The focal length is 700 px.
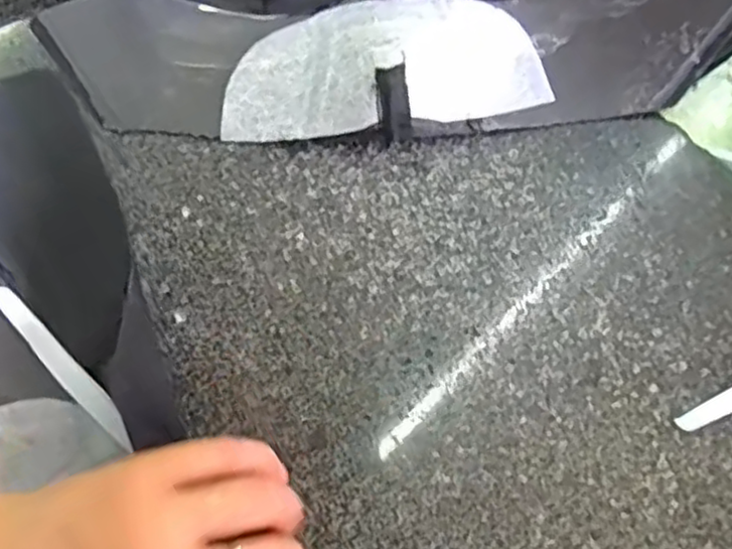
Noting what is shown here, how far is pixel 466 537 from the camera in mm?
293

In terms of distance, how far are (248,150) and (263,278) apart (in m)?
0.063

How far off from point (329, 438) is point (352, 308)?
58 mm

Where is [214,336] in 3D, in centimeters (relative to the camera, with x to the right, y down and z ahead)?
(-6.8, 2.8, 31.0)

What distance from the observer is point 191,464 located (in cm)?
23.5

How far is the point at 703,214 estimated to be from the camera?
0.332m

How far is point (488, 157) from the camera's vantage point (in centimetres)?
33.5

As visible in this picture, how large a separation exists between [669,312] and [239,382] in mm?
198

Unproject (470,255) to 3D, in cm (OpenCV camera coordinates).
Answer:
(4.8, -0.9, 32.3)

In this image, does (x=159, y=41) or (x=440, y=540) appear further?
(x=159, y=41)

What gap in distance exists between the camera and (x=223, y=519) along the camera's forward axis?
0.226 meters

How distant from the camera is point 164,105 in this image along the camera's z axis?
33.1 centimetres

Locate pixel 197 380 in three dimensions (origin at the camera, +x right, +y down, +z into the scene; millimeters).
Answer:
(-74, 47, 305)

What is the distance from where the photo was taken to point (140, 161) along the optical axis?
32.8 centimetres

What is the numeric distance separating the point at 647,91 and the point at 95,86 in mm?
263

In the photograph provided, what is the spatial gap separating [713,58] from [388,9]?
152mm

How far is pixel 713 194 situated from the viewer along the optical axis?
33.5cm

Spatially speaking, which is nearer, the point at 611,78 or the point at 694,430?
the point at 694,430

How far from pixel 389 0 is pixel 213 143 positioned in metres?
0.105

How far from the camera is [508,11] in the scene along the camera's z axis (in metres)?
0.334
